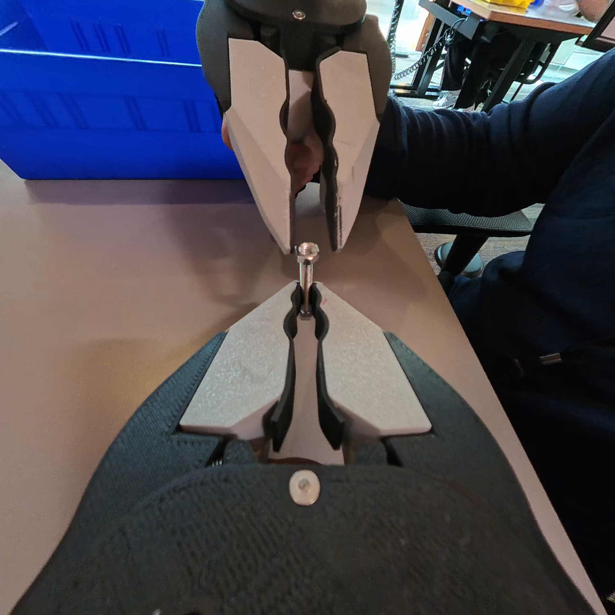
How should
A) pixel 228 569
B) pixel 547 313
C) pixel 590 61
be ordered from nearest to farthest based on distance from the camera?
pixel 228 569 < pixel 547 313 < pixel 590 61

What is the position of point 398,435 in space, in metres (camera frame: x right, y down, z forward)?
(0.022, 0.031, 0.063)

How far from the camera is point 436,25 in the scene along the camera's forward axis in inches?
86.90

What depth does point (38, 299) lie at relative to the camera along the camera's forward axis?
193 mm

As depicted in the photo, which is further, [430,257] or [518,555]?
[430,257]

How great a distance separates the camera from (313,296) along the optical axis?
0.12 metres

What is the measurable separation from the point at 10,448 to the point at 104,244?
0.523ft

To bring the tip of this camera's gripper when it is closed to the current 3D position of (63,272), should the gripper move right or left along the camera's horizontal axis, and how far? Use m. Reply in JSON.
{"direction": "left", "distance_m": 0.196}

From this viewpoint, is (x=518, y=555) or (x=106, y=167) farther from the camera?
(x=106, y=167)

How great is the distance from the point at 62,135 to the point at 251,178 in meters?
0.25

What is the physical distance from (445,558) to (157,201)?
321mm

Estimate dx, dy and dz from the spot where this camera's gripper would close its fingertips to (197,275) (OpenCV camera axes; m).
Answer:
(-0.094, -0.013, 0.068)

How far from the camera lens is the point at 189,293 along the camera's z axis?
0.688 feet

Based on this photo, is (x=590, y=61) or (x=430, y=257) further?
(x=590, y=61)

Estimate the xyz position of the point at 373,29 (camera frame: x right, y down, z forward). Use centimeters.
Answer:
(3.4, -14.3, 13.3)

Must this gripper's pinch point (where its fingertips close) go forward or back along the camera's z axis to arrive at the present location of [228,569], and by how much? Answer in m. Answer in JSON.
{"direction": "back", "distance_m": 0.112}

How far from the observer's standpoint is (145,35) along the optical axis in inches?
12.65

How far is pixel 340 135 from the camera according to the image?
11.2 centimetres

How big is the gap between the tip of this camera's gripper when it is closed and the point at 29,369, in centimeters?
18.8

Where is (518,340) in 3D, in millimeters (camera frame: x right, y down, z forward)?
(217, 34, 266)

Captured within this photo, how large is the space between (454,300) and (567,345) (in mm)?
168

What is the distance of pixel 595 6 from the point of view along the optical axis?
1.47 metres

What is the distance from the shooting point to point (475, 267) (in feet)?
4.11

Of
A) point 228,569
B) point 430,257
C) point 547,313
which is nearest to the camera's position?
point 228,569

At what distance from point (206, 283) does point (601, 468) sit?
34.7cm

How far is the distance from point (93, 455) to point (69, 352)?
73 millimetres

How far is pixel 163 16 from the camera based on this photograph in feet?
1.02
